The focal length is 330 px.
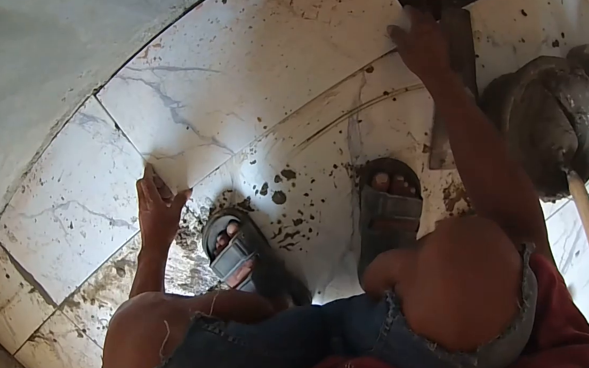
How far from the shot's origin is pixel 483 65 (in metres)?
0.49

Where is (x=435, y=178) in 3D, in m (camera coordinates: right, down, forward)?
(0.259, -0.015, 0.564)

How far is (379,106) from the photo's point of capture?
1.712 feet

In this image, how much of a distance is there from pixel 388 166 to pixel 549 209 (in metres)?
0.46

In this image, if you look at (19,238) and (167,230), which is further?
(19,238)

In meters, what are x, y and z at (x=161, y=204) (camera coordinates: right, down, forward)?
(-0.217, 0.029, 0.504)

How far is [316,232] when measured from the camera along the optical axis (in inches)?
23.38

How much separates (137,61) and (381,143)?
437 millimetres

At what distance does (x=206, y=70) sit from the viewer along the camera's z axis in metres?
0.49

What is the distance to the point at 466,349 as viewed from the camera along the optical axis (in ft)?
0.51

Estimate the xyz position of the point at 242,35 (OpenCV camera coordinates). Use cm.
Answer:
(-8.0, -23.5, 47.4)

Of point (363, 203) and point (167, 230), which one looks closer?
point (167, 230)

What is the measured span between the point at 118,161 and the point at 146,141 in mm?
76

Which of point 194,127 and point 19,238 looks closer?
point 194,127

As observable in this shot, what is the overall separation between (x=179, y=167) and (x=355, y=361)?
420 mm

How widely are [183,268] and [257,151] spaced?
0.934 feet

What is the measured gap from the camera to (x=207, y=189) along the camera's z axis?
1.853ft

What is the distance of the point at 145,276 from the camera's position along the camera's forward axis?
448 millimetres

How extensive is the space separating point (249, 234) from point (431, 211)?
1.127 feet

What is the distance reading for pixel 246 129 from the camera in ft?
1.72

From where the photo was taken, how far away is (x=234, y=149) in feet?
1.76
